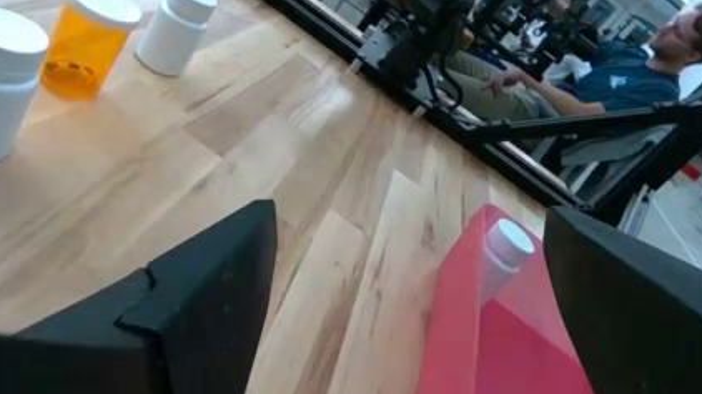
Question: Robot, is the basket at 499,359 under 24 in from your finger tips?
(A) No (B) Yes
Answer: B

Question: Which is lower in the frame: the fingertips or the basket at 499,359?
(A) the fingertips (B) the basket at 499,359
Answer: B

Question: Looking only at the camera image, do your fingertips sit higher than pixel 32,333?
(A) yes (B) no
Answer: A

